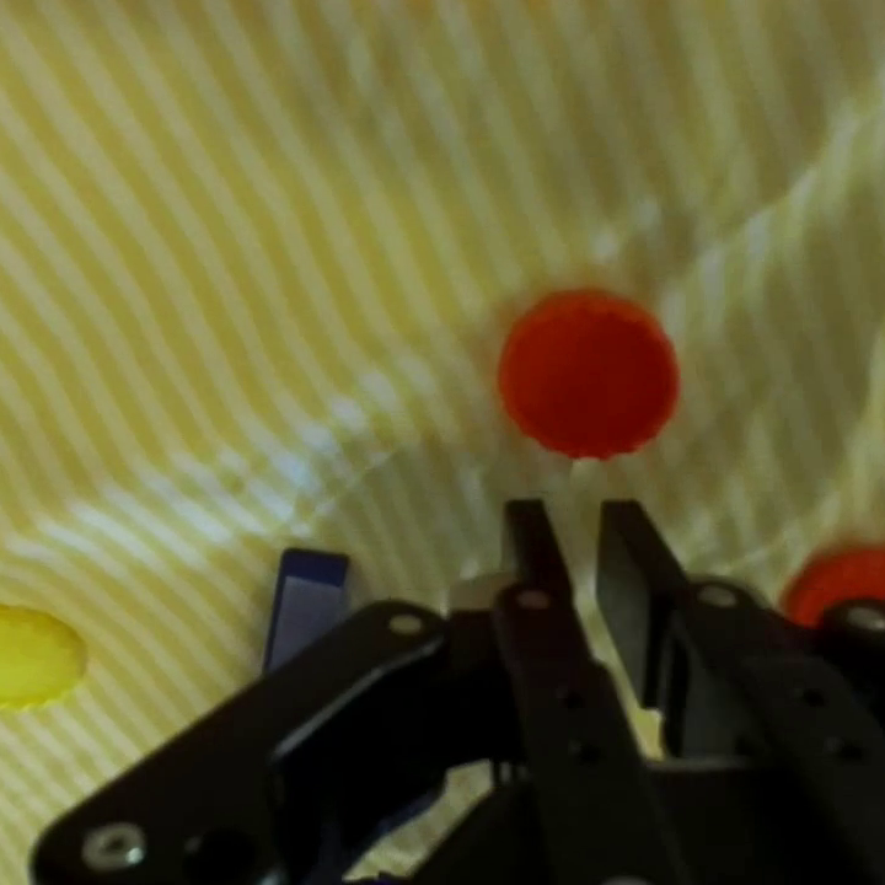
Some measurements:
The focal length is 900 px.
[request] Suppose the planner mirrors the frame horizontally. Which side, left or right, holds the orange disc at pixel <589, 374>?
[reply] left
[request] Suppose someone rolled the orange disc at pixel <589, 374> directly at the yellow disc at pixel <7, 654>. Would it head toward the left or right of the photo?
[reply] left
[request] Cropping slivers off the image's upper edge, which object is lost sooner, the yellow disc at pixel <7, 654> or the orange disc at pixel <589, 374>?
[reply] the orange disc
[request] If only the right half of the picture were kept, would the yellow disc at pixel <7, 654> be cropped out?
[reply] yes
